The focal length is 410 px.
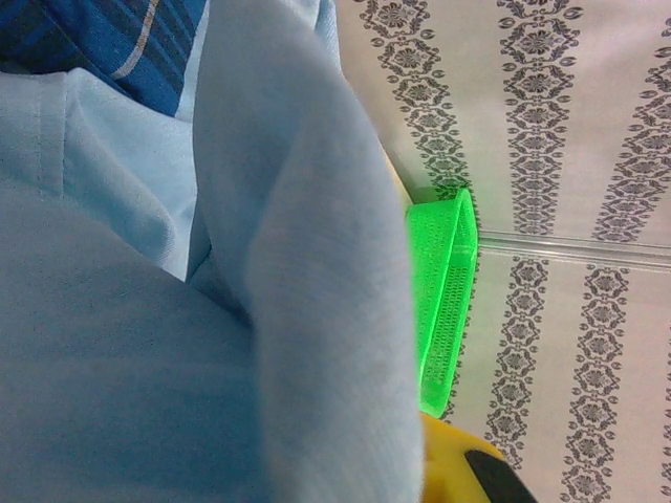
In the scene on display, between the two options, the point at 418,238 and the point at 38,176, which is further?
the point at 418,238

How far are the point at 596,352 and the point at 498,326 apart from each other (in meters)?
0.172

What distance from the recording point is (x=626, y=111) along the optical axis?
1.514ft

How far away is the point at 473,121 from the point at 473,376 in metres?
0.513

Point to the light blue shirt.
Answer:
[304,314]

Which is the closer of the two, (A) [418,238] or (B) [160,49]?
(B) [160,49]

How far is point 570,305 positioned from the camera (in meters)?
0.791

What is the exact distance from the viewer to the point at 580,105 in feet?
1.541

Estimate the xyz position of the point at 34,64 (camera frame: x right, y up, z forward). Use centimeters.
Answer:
(-11.1, 7.2, 15.4)

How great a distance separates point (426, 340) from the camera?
1.951 feet

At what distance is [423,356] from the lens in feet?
1.931

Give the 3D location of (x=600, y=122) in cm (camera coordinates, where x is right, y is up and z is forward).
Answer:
(32.5, 15.9, 48.8)

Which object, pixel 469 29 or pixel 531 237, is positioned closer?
pixel 469 29

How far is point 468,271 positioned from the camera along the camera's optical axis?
0.854 metres

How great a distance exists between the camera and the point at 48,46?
0.148 meters

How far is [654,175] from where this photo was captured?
0.554 meters

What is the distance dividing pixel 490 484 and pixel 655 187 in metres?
0.697

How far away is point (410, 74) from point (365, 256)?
1.573 feet
